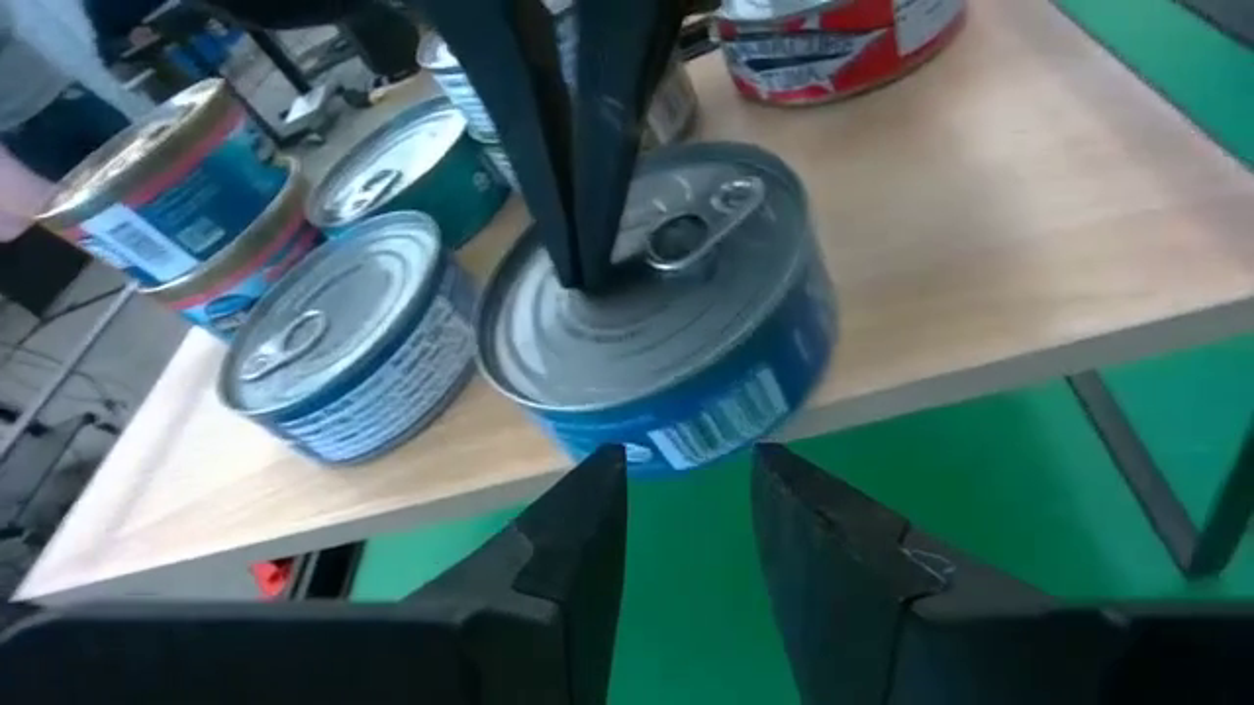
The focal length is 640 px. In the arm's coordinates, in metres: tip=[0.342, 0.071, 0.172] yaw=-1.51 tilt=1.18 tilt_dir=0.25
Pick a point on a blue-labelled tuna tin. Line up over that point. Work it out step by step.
Blue-labelled tuna tin: at (669, 365)
Going straight down, the gripper lands at: (750, 554)
Error right in the image ≈ -0.003 m
Error up in the image ≈ 0.027 m
Image right, in the arm's axes = (cos(yaw), sin(yaw)) = (cos(-1.51), sin(-1.51)) = (0.061, -0.998)
Image up, in the arm's axes = (-sin(yaw), cos(yaw)) = (0.998, 0.061)
Move = error right × image right + error up × image up = -0.003 × (0.061, -0.998) + 0.027 × (0.998, 0.061) = (0.027, 0.005) m
Goal = tip + move = (0.342, 0.071) + (0.027, 0.005) = (0.369, 0.076) m
Length of the move = √(0.027² + 0.005²) = 0.027 m
Lined up before the move (within 0.02 m)? 0.027 ≥ 0.02, so no
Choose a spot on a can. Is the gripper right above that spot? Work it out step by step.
Can: at (167, 192)
Going straight down, the gripper lands at: (750, 554)
Error right in the image ≈ -0.179 m
Error up in the image ≈ 0.145 m
Image right, in the arm's axes = (cos(yaw), sin(yaw)) = (cos(-1.51), sin(-1.51)) = (0.061, -0.998)
Image up, in the arm's axes = (-sin(yaw), cos(yaw)) = (0.998, 0.061)
Move = error right × image right + error up × image up = -0.179 × (0.061, -0.998) + 0.145 × (0.998, 0.061) = (0.134, 0.187) m
Goal = tip + move = (0.342, 0.071) + (0.134, 0.187) = (0.476, 0.258) m
Length of the move = √(0.134² + 0.187²) = 0.230 m
Lined up (within 0.02 m)? 0.230 ≥ 0.02, so no
